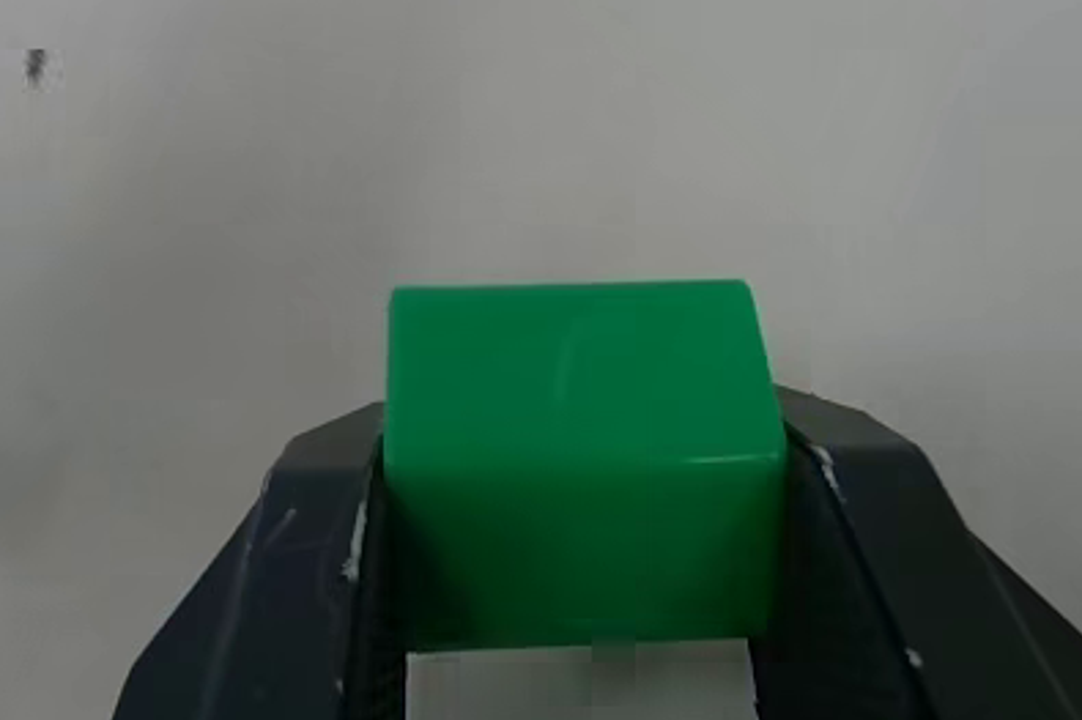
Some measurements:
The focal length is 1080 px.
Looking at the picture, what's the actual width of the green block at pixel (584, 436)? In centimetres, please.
about 2.8 cm
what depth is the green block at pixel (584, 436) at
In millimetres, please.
about 76 mm
